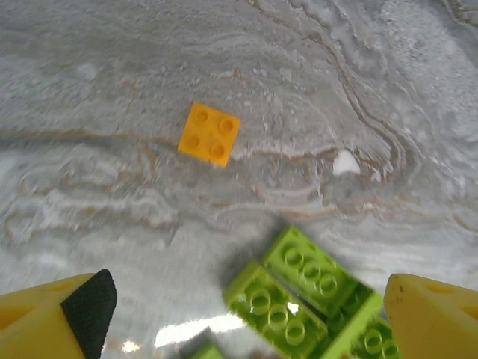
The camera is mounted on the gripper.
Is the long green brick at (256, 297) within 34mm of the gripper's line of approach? No
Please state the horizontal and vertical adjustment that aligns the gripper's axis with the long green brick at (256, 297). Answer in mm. 7mm to the right and 73mm down
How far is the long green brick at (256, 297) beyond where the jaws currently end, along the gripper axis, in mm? 64mm
